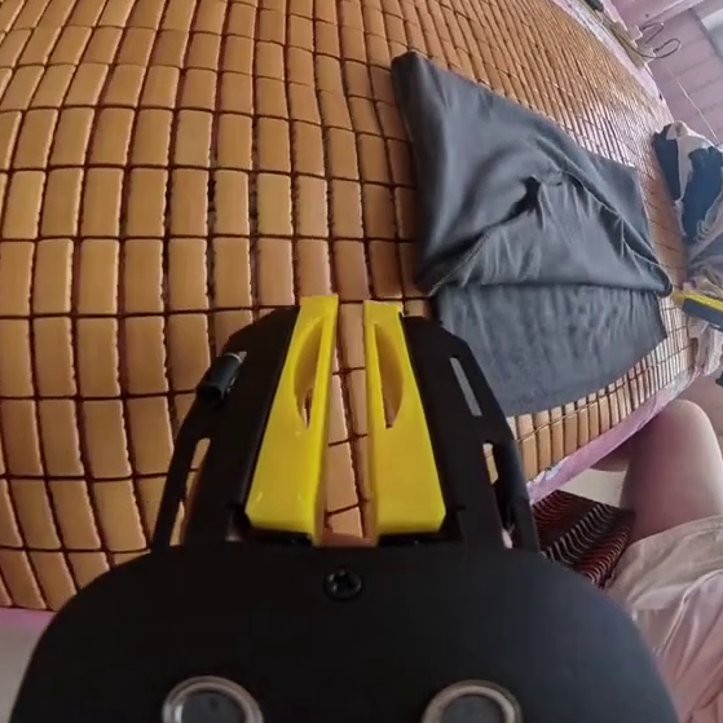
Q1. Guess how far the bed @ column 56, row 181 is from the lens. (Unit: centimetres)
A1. 13.4 centimetres

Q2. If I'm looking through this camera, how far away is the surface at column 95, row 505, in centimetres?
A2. 14.8 centimetres

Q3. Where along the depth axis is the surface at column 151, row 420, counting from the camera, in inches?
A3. 6.4 inches

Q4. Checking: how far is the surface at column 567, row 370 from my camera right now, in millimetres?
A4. 317 millimetres

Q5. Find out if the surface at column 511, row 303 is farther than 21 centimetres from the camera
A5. Yes

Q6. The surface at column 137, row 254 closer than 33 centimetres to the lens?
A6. Yes

